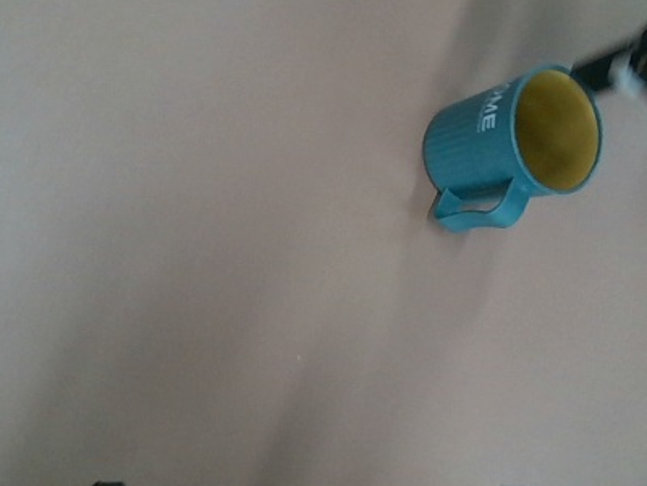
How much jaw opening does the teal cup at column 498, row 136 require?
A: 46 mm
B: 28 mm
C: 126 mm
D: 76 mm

D

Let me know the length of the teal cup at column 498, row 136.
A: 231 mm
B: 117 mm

B

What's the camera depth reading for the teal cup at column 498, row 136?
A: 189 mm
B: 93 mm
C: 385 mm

C

